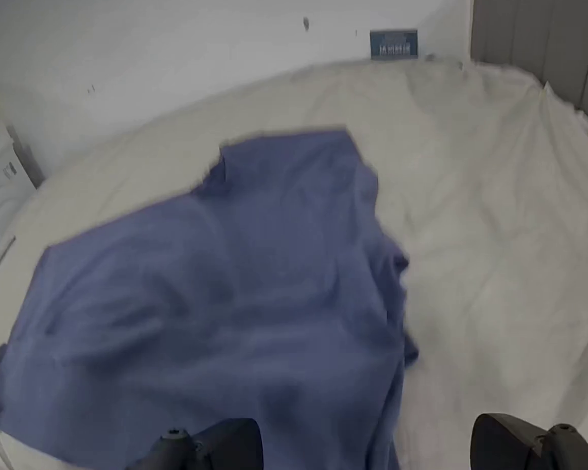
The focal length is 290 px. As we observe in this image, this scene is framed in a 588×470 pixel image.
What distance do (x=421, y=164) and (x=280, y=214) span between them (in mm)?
177

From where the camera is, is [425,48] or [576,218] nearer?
[576,218]

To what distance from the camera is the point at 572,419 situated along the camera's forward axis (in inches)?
3.76

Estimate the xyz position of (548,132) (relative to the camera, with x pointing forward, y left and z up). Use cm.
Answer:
(31.1, -36.9, 18.4)

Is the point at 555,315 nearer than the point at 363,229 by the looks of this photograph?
Yes

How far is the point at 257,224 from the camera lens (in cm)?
31.8

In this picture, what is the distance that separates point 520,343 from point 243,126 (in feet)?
1.85

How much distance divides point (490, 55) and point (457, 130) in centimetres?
60.1

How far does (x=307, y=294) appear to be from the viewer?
226 mm

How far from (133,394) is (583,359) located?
377 millimetres

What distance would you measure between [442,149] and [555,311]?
0.25 metres

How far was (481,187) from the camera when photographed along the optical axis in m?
0.27

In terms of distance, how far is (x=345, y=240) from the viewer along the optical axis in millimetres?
251

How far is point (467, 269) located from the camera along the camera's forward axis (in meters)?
0.21

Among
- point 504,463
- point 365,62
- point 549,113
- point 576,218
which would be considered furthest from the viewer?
point 365,62

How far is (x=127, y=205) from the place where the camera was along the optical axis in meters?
0.47

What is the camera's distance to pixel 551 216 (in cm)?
21.7

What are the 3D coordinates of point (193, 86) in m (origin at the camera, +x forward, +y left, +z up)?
(1.093, 0.440, 0.617)

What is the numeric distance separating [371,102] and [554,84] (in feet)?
1.34

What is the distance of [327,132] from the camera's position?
399mm

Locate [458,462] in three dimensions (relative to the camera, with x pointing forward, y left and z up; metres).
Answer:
(0.115, -0.092, -0.136)

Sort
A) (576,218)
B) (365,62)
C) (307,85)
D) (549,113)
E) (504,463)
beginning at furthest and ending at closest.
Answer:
(365,62), (307,85), (549,113), (576,218), (504,463)

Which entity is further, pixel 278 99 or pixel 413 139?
pixel 278 99
